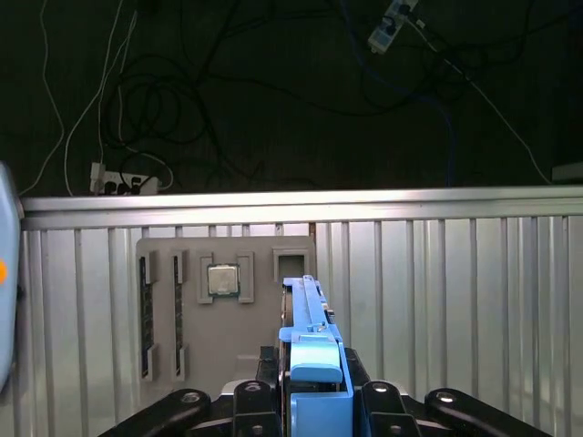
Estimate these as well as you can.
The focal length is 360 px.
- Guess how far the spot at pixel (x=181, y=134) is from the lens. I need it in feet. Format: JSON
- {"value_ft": 4.1}
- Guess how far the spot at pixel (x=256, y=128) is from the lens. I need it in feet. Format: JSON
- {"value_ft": 4.1}
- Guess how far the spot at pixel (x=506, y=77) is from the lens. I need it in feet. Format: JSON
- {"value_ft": 4.2}
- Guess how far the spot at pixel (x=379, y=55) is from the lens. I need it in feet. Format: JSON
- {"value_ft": 4.1}
